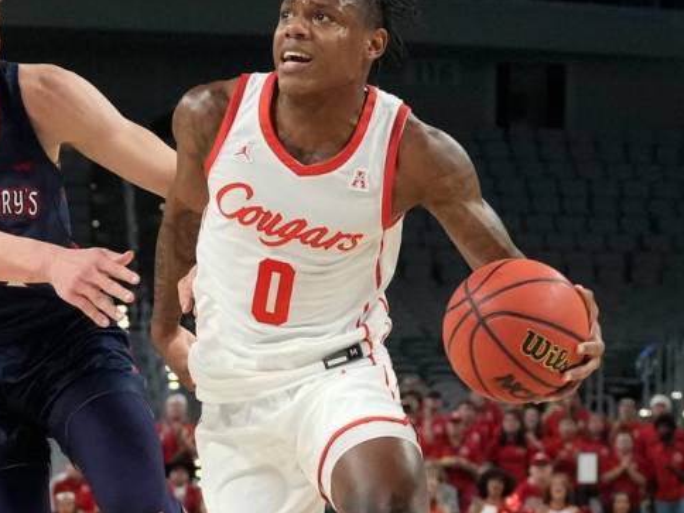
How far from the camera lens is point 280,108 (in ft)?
16.9

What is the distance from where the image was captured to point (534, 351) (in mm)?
4797

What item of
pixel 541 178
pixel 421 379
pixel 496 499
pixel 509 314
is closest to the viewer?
pixel 509 314

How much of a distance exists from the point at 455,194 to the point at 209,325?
0.82 m

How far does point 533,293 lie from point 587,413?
9.75 metres

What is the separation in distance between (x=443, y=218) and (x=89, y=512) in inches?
318

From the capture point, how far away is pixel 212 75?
25826mm

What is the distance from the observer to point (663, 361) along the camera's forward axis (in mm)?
19306

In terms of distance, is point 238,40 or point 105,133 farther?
point 238,40

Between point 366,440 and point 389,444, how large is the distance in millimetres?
62

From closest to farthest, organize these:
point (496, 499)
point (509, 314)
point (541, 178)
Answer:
point (509, 314) < point (496, 499) < point (541, 178)

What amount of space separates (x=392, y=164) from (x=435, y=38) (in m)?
19.3

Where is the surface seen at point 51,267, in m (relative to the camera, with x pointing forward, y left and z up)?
(4.16, 0.69, -0.03)

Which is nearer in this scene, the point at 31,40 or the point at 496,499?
the point at 496,499

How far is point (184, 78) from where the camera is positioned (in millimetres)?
26001

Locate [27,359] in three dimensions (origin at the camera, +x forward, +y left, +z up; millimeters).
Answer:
(5158, 927, -304)

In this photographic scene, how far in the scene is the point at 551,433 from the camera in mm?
13961

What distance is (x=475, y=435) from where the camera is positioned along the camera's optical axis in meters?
13.6

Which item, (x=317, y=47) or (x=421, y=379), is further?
(x=421, y=379)

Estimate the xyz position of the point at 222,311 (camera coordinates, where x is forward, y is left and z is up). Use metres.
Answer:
(5.12, 0.35, -0.16)

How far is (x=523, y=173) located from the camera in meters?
23.4

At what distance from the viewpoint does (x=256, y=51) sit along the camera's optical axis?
83.2ft

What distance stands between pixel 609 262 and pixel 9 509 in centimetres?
1702
